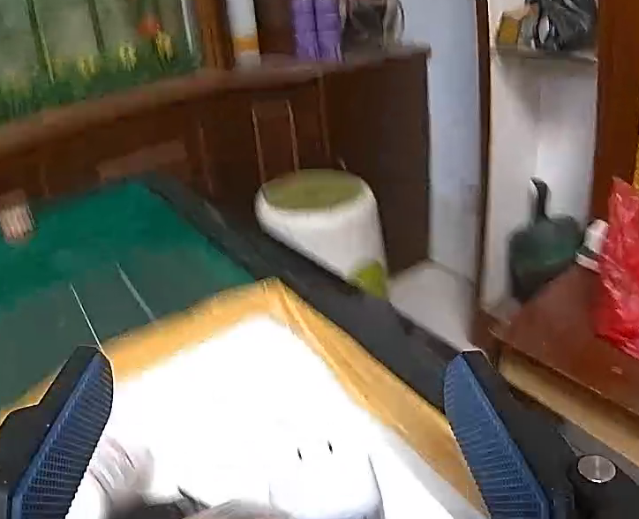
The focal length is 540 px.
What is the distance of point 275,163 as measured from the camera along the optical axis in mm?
1449

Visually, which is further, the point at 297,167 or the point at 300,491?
the point at 297,167

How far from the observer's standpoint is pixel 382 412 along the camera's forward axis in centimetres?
23.0

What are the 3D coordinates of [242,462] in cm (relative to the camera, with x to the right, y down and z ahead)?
(-3.4, 9.3, 23.5)

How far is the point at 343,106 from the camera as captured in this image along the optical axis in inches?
55.10

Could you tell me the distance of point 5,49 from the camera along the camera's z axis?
1.078 metres

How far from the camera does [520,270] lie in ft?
4.302

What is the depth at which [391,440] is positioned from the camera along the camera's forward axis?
227 millimetres

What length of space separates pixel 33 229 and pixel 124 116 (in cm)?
75.4

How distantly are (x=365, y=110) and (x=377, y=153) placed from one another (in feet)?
0.439

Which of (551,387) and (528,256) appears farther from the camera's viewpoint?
(528,256)

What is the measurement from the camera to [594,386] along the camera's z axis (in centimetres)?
81.0

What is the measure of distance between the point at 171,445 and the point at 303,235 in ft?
2.992

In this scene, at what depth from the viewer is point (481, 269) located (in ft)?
4.441

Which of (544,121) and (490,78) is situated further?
(544,121)

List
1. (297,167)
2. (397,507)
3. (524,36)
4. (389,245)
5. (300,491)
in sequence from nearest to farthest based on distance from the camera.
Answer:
(300,491) < (397,507) < (524,36) < (297,167) < (389,245)

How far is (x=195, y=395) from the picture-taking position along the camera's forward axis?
0.263m

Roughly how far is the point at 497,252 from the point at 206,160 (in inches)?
31.13

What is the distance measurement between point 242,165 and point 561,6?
91.3 cm

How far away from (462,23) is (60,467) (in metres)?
1.529

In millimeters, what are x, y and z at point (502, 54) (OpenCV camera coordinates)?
(409, -442, 1088)

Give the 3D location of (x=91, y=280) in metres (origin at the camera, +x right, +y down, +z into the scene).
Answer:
(-0.196, 0.020, 0.441)

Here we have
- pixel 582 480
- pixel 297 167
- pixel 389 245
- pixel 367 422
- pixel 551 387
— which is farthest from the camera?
pixel 389 245
